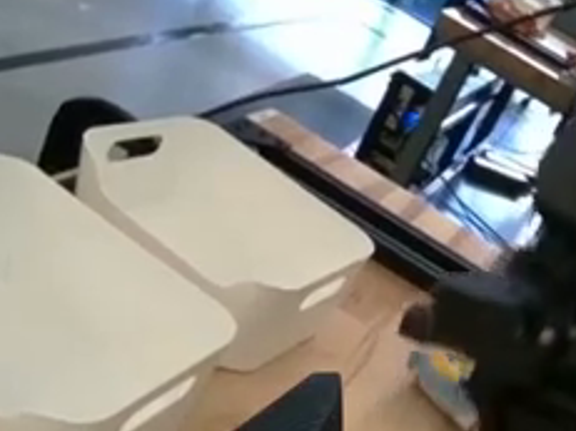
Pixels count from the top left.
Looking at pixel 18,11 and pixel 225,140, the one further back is pixel 18,11.
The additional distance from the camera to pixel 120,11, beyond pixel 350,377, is 2902 millimetres.
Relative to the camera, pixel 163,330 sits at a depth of 516 millimetres.
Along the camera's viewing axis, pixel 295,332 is 593 millimetres out.
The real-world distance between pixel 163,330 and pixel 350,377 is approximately 161 millimetres.
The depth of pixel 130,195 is 649 millimetres.
